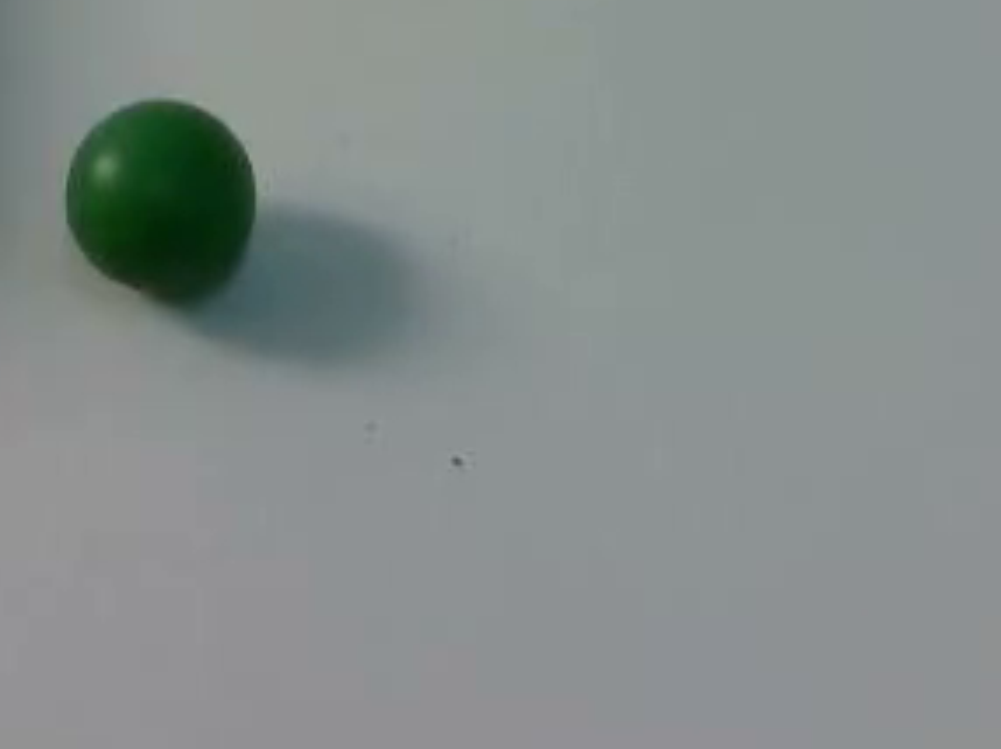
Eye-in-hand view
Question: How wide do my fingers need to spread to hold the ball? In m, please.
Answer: Looks like 0.044 m.

